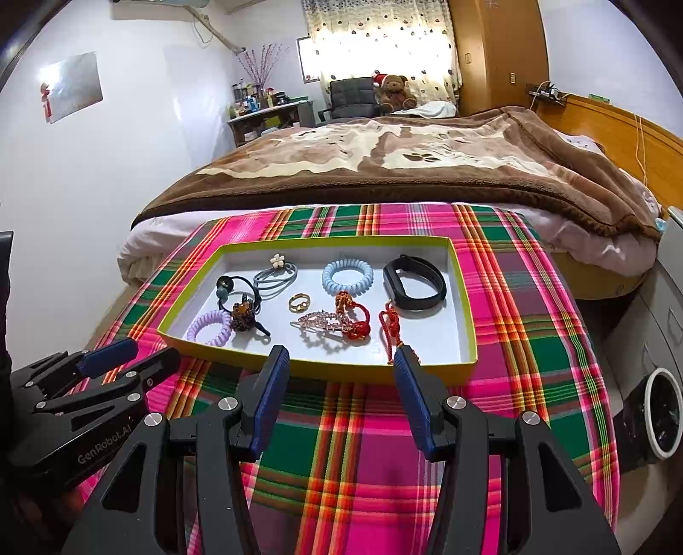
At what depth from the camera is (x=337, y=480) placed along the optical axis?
13.4 cm

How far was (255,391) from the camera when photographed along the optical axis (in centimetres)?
8.3

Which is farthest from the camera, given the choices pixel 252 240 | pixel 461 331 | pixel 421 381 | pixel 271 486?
pixel 252 240

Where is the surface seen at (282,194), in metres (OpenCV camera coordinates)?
(-0.126, -0.204, 0.549)

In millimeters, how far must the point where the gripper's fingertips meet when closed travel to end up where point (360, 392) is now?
67

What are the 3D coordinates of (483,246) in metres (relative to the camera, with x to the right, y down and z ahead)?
(0.173, -0.049, 0.282)

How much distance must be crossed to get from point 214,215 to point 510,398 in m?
0.66

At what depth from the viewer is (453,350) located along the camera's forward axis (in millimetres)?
191

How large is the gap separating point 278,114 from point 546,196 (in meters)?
2.45

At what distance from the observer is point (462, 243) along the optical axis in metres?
0.29

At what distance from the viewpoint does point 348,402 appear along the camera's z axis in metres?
0.18

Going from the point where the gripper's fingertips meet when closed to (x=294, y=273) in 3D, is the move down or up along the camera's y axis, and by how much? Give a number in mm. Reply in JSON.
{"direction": "up", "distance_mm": 51}

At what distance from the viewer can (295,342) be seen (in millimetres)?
222

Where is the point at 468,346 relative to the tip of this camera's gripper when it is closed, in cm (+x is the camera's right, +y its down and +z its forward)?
(9.1, 0.6, 4.0)

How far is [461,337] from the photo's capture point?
191mm

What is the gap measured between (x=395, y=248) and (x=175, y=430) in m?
0.25

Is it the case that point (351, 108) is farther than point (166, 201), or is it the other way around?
point (351, 108)

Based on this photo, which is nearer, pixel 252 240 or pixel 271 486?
pixel 271 486

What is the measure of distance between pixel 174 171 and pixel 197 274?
1755 millimetres

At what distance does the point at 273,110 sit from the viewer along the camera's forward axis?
2.05 m

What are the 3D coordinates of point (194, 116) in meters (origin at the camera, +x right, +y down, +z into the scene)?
(-1.151, -1.349, 1.519)

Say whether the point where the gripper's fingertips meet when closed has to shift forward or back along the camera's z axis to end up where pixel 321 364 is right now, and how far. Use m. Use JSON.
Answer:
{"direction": "forward", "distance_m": 0.040}

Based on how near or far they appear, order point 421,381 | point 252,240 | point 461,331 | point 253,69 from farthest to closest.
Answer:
point 253,69
point 252,240
point 461,331
point 421,381

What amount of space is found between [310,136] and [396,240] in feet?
4.26

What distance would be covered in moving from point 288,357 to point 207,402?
0.13 m

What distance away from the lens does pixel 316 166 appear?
2.541 ft

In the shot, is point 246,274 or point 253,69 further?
point 253,69
